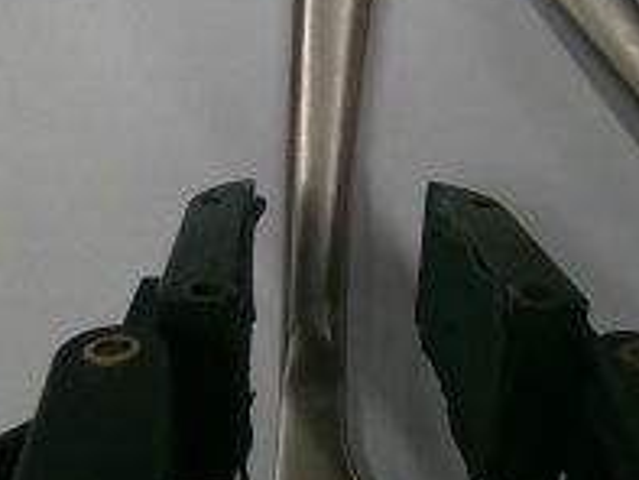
Can you tell how far pixel <228, 325> is from the camera, in cm?
Maybe 7.3 centimeters.
Distance of pixel <504, 76> from the lens, in cm?
11.9 centimeters from the camera.
Tell me which of pixel <85, 231> and pixel <167, 306> sits nearer to the lens.
The nearer one is pixel <167, 306>.
How long would a straight line from pixel <228, 325> to pixel <89, 312> be, in cm?
5.9 centimeters or so.
I'd like the distance from the camera to pixel <89, 312>. In cm, please.
That's 12.3 centimeters.
